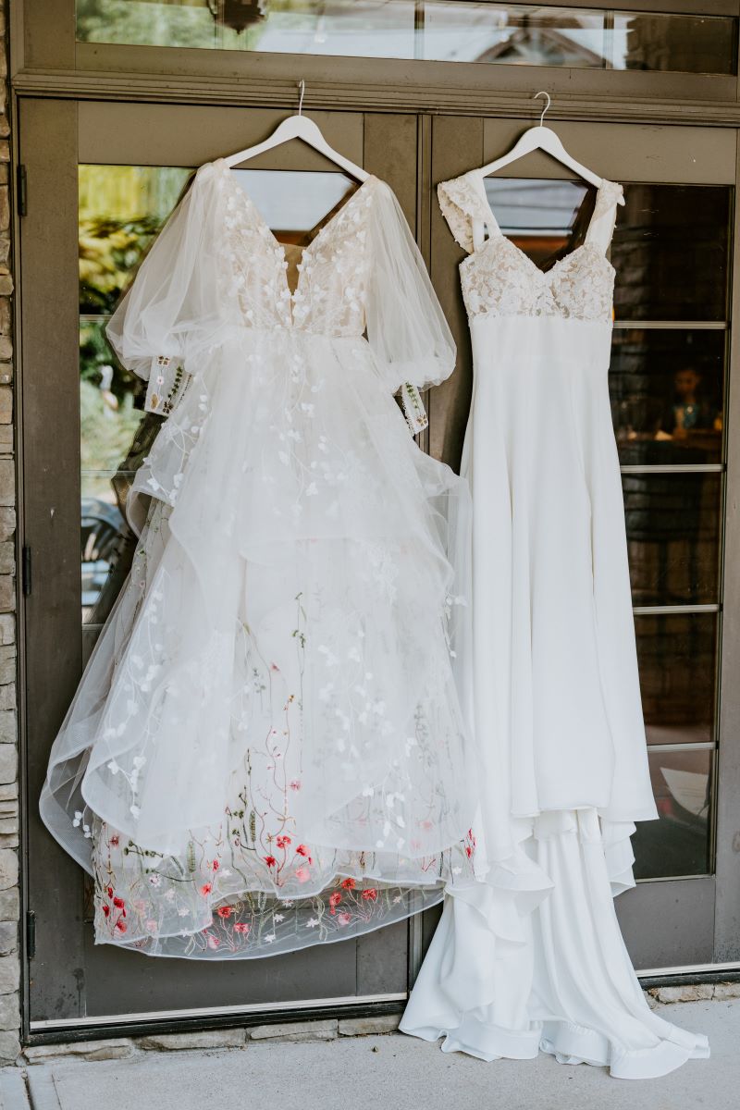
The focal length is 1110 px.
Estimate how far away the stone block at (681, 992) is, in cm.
293.9
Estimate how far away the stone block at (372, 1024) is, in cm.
276.8
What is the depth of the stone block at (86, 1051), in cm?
264.5
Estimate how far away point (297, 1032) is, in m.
2.746
